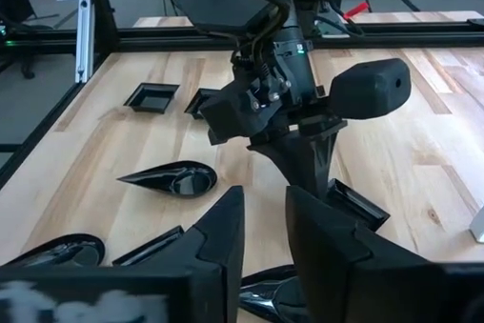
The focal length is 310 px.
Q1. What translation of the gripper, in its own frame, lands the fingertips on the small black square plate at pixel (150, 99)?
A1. Left by 14.6 centimetres, down by 3.5 centimetres and forward by 35.1 centimetres

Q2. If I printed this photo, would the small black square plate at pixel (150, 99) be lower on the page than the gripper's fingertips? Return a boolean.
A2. False

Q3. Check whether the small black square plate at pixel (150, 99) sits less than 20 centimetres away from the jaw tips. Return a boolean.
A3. False

